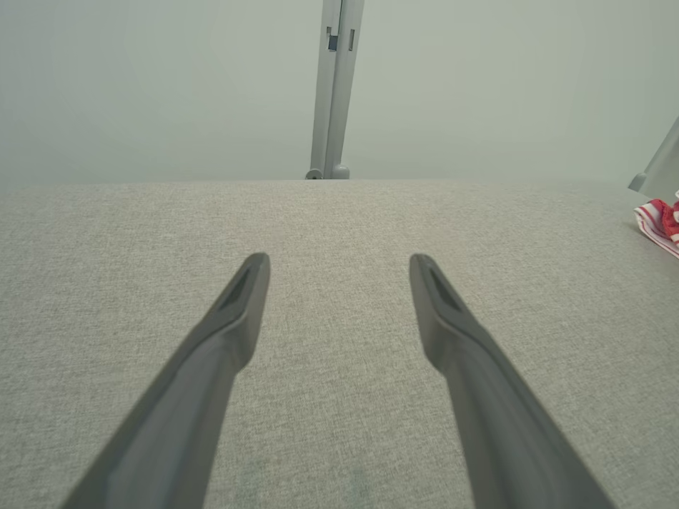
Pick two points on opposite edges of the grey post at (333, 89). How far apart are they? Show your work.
Real span ≈ 7.0 cm
Edge pixels: (316, 88), (351, 91)
Apparent span = √((351 - 316)² + (91 - 88)²) = 35 px
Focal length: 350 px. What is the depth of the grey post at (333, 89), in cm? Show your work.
Distance from the camera = focal length × real span / apparent span = 350 × 7.0 / 35 = 70.0 cm
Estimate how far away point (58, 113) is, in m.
0.555
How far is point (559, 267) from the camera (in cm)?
30.9
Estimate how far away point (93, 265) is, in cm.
24.5
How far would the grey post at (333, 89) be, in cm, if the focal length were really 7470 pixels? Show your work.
Distance from the camera = focal length × real span / apparent span = 7470 × 7.0 / 35 = 1494.0 cm
